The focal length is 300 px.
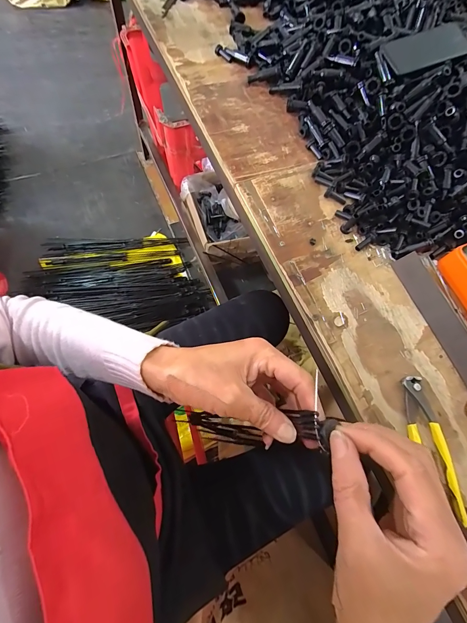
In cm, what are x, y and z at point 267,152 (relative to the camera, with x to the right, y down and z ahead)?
(6.0, -28.3, 51.9)

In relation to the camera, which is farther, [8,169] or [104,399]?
[8,169]

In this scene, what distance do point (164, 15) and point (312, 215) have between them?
557mm

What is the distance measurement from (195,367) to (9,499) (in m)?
0.14

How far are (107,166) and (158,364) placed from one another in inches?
54.98

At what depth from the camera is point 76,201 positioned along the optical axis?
4.095 ft

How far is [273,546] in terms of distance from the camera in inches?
27.63

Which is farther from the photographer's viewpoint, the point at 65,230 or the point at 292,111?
the point at 65,230

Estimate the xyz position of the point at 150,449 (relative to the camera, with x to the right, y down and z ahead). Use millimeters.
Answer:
(-113, 186, 423)

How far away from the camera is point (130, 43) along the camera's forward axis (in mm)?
889

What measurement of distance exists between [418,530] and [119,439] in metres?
0.36

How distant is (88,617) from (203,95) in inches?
27.06

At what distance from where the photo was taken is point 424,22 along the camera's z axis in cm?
50.8

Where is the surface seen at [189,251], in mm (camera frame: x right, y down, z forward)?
(-184, -257, 1260)

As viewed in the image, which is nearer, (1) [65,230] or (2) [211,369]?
(2) [211,369]

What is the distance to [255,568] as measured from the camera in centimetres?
64.3

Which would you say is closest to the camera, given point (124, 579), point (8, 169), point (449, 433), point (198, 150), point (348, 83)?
point (124, 579)

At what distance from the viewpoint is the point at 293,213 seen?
480mm

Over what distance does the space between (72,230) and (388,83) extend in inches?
45.12

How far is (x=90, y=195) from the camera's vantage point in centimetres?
126.5

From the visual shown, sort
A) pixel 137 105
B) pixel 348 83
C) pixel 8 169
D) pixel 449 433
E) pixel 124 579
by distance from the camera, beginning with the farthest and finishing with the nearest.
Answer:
1. pixel 8 169
2. pixel 137 105
3. pixel 348 83
4. pixel 449 433
5. pixel 124 579

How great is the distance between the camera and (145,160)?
53.28 inches

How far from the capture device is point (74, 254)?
1.16 meters
